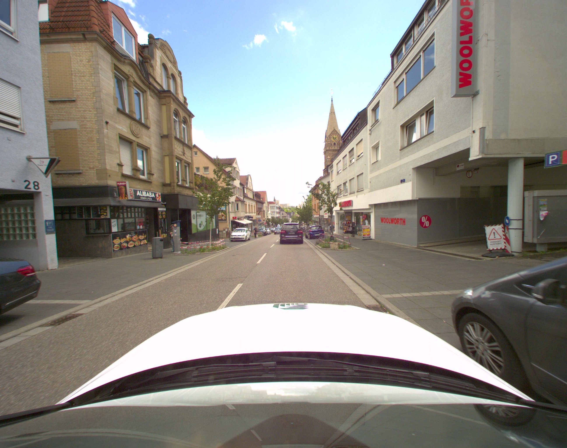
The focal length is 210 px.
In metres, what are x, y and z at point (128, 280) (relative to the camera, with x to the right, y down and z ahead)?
(-4.84, 1.73, 6.47)

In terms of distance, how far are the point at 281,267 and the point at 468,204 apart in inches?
432

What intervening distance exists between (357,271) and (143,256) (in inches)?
425

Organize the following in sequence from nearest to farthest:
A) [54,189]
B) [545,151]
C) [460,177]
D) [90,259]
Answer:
1. [545,151]
2. [54,189]
3. [90,259]
4. [460,177]

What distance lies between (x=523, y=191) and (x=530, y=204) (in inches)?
292

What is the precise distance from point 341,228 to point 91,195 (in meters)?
25.0

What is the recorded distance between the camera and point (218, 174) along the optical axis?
1442 centimetres

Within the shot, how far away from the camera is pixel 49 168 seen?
24.0 ft

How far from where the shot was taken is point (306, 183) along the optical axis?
15.0 m

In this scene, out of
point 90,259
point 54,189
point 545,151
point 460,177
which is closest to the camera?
point 545,151

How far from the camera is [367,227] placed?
17.4 m

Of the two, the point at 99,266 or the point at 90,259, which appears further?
the point at 90,259

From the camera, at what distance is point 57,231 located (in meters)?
8.14

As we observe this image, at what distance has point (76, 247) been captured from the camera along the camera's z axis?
34.3ft

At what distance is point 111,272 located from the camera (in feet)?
25.1

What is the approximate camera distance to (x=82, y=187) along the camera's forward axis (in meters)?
10.4

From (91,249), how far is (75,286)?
607 cm

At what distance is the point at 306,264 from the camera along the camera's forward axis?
313 inches

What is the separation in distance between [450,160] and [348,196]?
13.1 m

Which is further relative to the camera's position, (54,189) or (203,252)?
(203,252)

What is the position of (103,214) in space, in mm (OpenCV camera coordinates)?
(-8985, -374, 10360)

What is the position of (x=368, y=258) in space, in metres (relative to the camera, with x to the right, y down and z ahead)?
(3.31, 1.46, 8.69)

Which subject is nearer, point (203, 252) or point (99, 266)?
point (99, 266)
